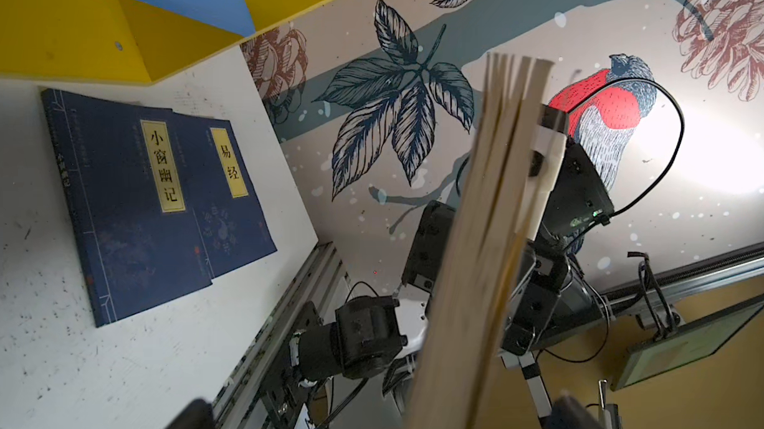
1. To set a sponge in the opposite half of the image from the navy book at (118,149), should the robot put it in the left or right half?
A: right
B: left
A: right
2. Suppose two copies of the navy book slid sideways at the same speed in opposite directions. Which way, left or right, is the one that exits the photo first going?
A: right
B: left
B: left
